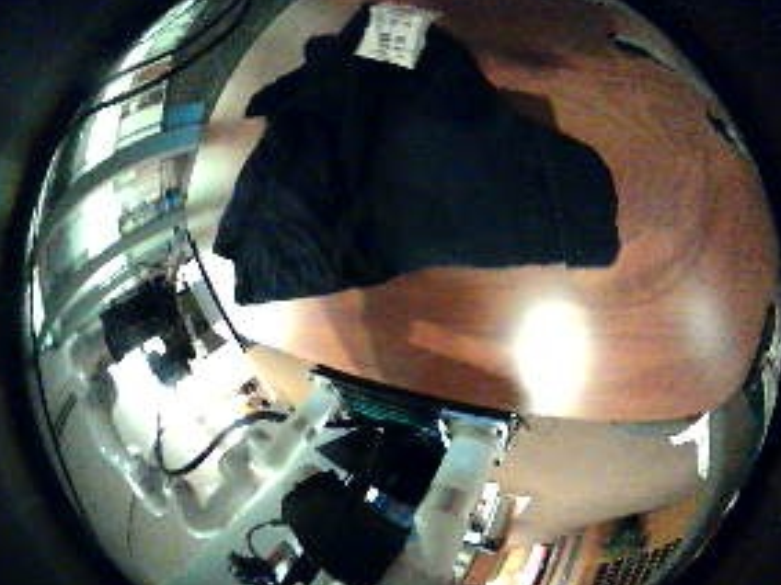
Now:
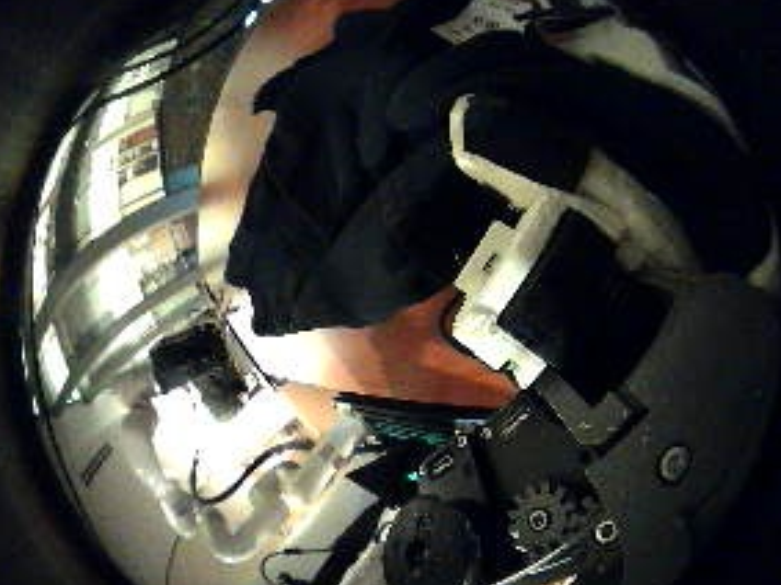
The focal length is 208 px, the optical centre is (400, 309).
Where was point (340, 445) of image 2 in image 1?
[314, 419]
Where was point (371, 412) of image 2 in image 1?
[348, 389]
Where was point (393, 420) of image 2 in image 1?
[369, 400]
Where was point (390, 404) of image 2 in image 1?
[368, 384]
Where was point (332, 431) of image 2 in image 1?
[307, 404]
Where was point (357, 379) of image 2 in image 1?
[352, 360]
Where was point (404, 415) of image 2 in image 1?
[386, 397]
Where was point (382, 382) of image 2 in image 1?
[382, 367]
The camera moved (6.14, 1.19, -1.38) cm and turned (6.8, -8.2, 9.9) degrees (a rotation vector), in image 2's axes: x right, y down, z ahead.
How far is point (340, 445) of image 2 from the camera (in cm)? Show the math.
Same point in image 1: (314, 419)
Lens distortion: too large to triangulate
Depth by eye ≈ 52.4 cm
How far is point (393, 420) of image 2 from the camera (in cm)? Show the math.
Same point in image 1: (369, 400)
Lens distortion: too large to triangulate
Depth by eye ≈ 48.7 cm
